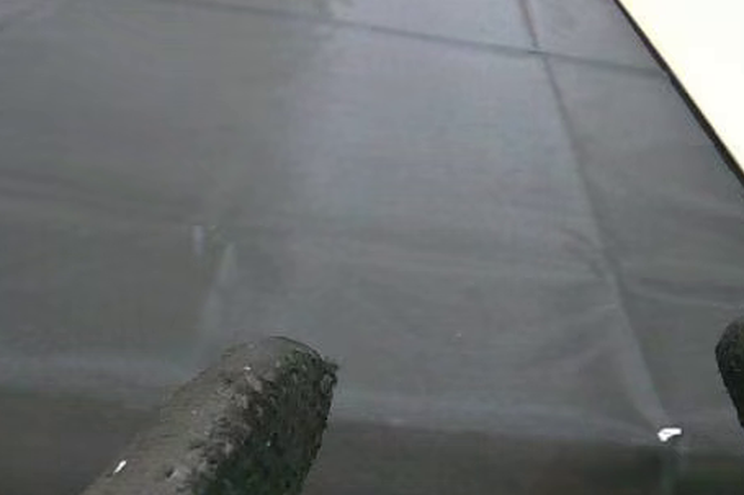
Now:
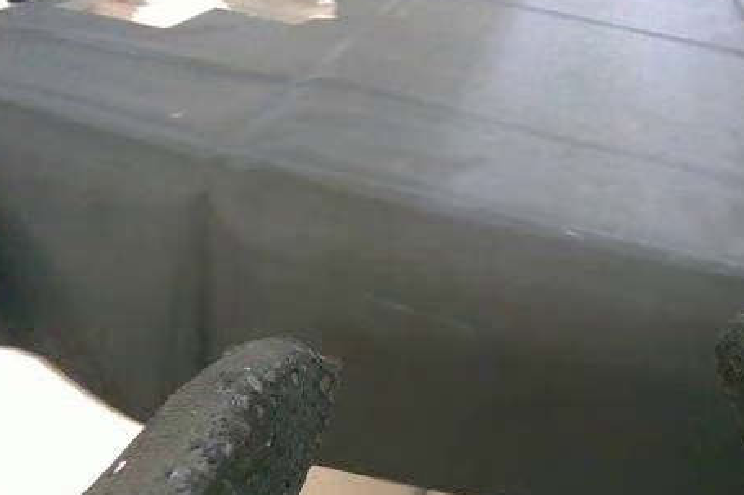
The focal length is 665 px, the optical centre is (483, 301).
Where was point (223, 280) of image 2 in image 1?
out of view
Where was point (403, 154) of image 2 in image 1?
out of view
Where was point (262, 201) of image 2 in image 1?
out of view
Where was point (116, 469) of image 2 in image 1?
on the gripper
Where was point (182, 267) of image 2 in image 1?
out of view
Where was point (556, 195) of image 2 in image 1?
[156, 308]
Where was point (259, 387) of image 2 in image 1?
on the gripper
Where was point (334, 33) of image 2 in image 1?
out of view
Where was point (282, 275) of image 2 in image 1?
out of view
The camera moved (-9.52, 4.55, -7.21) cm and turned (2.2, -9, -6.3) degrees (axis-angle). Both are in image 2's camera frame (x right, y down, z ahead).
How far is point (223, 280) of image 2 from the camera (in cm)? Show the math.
Match in image 1: out of view, so can't triangulate
Depth by eye ≈ 26.1 cm
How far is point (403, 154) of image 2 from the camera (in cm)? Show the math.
Match in image 1: out of view, so can't triangulate
Depth by eye ≈ 28.4 cm
